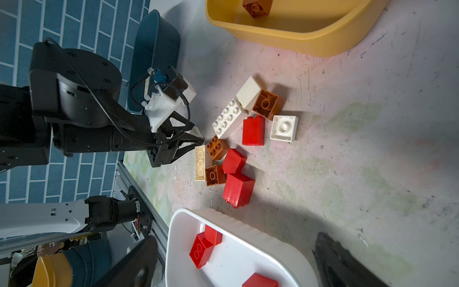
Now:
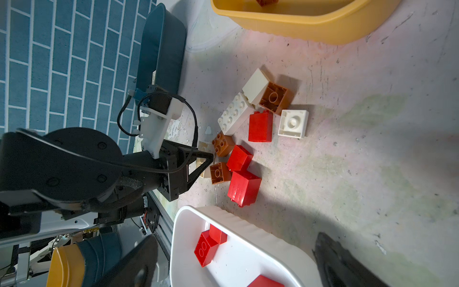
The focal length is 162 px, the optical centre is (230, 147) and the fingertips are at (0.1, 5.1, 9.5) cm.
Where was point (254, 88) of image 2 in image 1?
[247, 95]
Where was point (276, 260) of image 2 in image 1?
[271, 256]
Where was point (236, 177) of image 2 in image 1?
[230, 179]
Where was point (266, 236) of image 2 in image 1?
[260, 234]
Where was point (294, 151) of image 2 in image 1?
[285, 154]
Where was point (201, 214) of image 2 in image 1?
[196, 216]
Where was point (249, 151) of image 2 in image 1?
[243, 154]
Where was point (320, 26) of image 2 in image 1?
[308, 42]
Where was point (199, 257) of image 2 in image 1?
[194, 260]
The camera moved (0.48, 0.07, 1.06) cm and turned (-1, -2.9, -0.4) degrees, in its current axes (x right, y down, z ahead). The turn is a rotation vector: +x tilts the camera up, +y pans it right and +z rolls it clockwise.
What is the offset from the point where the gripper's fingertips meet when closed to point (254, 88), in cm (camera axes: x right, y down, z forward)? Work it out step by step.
In image 1: (247, 95)
Lens distortion: small
Corrected for the turn = (247, 95) rotated by (1, 2.9, 0.4) degrees = (256, 92)
Disparity in y = 92 - 88 = 4 px, too small to triangulate
Depth ≈ 24.7 cm
Right of the camera ≈ 3.7 cm
Down from the camera ≈ -8.4 cm
Offset = (right, down, depth) - fingertips = (3.7, -8.4, 24.7) - (0.1, 5.1, 9.5) = (3.6, -13.5, 15.2) cm
If I closed now, would that point be between the fingertips? no
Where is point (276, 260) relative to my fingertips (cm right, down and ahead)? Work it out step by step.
In image 1: (271, 256)
Lens distortion: small
Corrected for the turn = (271, 256) rotated by (1, 2.9, 0.4) degrees = (279, 254)
Disparity in y = 254 - 260 = -6 px, too small to triangulate
Depth ≈ 15.4 cm
Right of the camera ≈ 4.3 cm
Down from the camera ≈ 10.0 cm
Offset = (right, down, depth) - fingertips = (4.3, 10.0, 15.4) - (0.1, 5.1, 9.5) = (4.2, 4.9, 5.9) cm
If I closed now, would that point be between the fingertips? no
